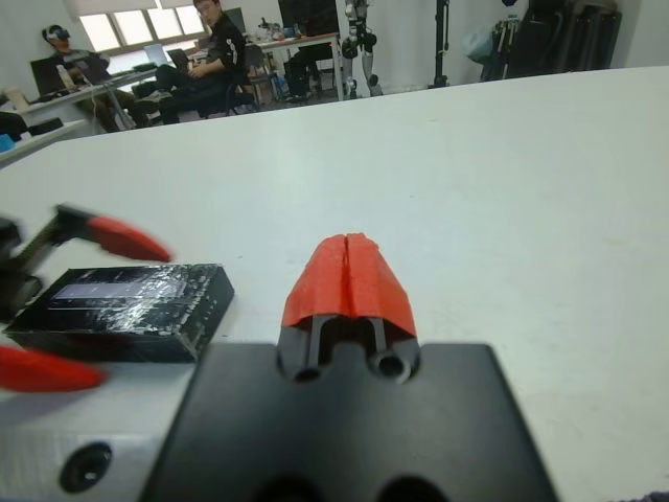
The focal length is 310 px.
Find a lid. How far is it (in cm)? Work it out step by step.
Location: (127, 303)
Edges: (21, 313), (225, 313)
Apparent size = 225 - 21 = 204 px
True size: about 11.1 cm
Distance = focal length * true size / apparent size = 310 * 11.1 / 204 = 16.9 cm
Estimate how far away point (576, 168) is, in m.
0.27
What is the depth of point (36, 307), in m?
0.17
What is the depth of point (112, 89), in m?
2.45
